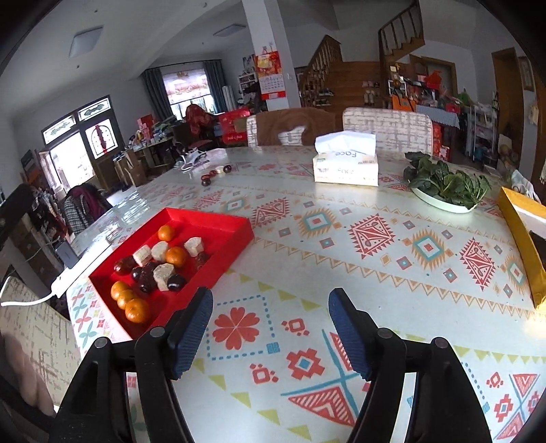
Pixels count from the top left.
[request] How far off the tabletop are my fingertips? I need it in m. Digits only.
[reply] 0.092
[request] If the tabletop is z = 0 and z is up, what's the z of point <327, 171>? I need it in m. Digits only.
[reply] 0.032
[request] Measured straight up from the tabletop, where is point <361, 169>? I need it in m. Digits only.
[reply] 0.039
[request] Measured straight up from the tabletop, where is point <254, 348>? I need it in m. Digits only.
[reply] 0.000
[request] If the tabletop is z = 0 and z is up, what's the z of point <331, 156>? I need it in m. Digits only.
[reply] 0.059
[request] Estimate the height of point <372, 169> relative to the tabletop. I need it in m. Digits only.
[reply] 0.041
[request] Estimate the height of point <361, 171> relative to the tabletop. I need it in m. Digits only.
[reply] 0.035
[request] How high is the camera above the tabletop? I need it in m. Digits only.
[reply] 0.198
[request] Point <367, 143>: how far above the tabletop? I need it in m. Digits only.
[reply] 0.084
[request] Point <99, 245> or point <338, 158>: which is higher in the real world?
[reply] point <338, 158>
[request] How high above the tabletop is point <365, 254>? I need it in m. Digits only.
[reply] 0.000
